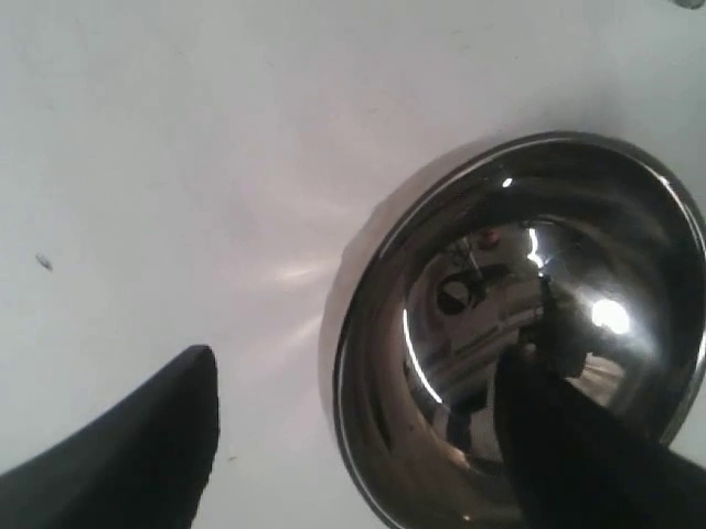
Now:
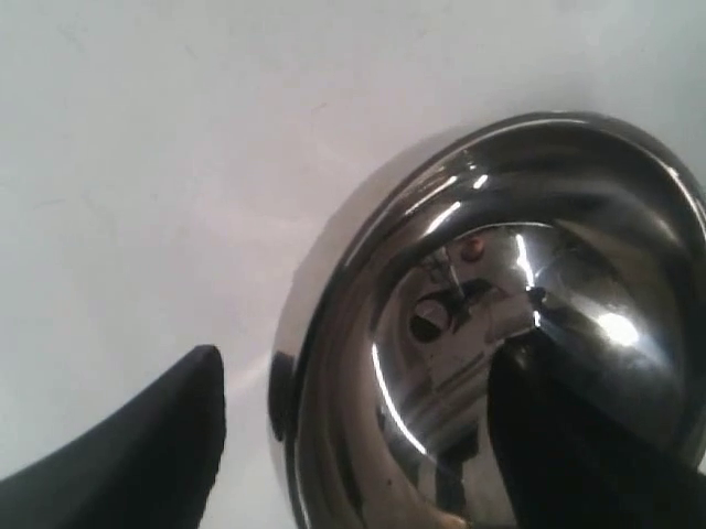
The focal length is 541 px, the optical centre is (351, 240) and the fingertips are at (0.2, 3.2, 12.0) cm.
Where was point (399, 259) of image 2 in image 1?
[428, 246]
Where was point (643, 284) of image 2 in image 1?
[638, 276]
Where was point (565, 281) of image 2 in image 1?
[569, 269]
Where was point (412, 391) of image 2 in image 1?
[433, 352]
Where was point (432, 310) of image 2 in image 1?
[455, 288]
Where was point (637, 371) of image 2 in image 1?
[628, 351]
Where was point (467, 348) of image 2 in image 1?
[483, 322]
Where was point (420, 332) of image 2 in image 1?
[444, 305]
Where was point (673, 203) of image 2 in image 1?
[666, 208]
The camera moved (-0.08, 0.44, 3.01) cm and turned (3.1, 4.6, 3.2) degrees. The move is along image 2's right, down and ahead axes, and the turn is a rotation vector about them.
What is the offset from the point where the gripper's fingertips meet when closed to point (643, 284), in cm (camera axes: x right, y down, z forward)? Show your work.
Same point in image 1: (638, 276)
Lens distortion: small
Without the rotation = (638, 276) rotated by (-3.1, -4.6, -3.2) degrees = (588, 289)
Disparity in x = 588 − 643 = -55 px
Pixels from centre = 588 − 351 = 237 px
Depth = (focal length × move right − pixels from centre × move ahead) / disparity = (541 × (-0.08) − 237 × 3.01) / (-55) = (-43.28 − 713.37) / (-55) = -756.65 / (-55) = 13.8 cm
Right of the camera = (x − centre x) × depth / focal length = (643 − 351) × 13.8 / 541 = 7.4 cm
Down from the camera = (y − centre y) × depth / focal length = (284 − 240) × 13.8 / 541 = 1.1 cm
Offset = (right, down, depth) − fingertips = (7.4, 1.1, 13.8) − (0.2, 3.2, 12.0) = (7.2, -2.1, 1.8) cm
Would the fingertips close on that exact spot? no
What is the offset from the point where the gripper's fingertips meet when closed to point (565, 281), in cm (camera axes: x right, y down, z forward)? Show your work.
Same point in image 1: (569, 269)
Lens distortion: small
Without the rotation = (569, 269) rotated by (-3.1, -4.6, -3.2) degrees = (523, 286)
Disparity in x = 523 − 565 = -42 px
Pixels from centre = 523 − 351 = 172 px
Depth = (focal length × move right − pixels from centre × move ahead) / disparity = (541 × (-0.08) − 172 × 3.01) / (-42) = (-43.28 − 517.72) / (-42) = -561 / (-42) = 13.4 cm
Right of the camera = (x − centre x) × depth / focal length = (565 − 351) × 13.4 / 541 = 5.3 cm
Down from the camera = (y − centre y) × depth / focal length = (281 − 240) × 13.4 / 541 = 1.0 cm
Offset = (right, down, depth) − fingertips = (5.3, 1.0, 13.4) − (0.2, 3.2, 12.0) = (5.1, -2.2, 1.4) cm
Would the fingertips close on that exact spot? no
